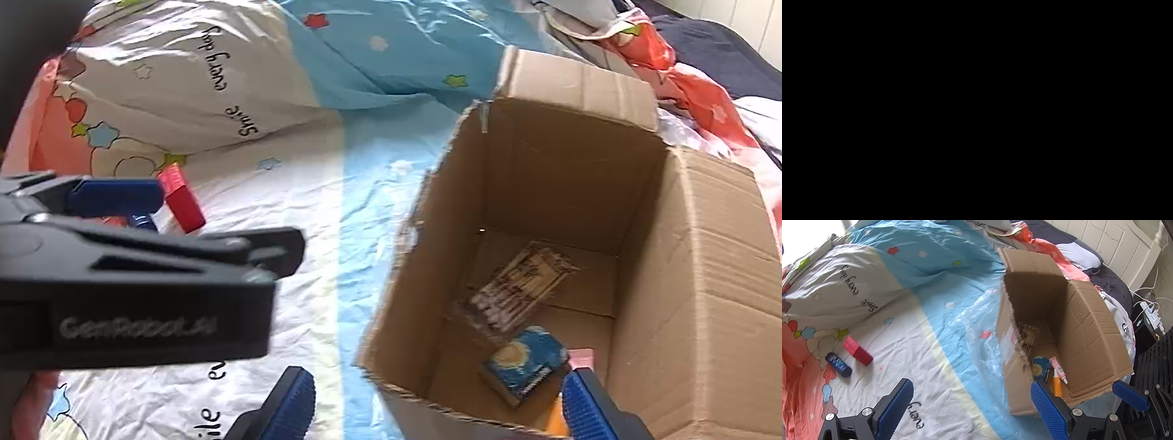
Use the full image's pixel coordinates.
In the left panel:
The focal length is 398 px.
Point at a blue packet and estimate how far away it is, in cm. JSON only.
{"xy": [527, 364], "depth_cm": 30.4}
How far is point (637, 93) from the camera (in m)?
0.301
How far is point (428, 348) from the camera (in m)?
0.309
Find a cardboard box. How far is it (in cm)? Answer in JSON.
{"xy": [714, 294], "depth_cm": 18.5}
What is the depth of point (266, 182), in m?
0.499
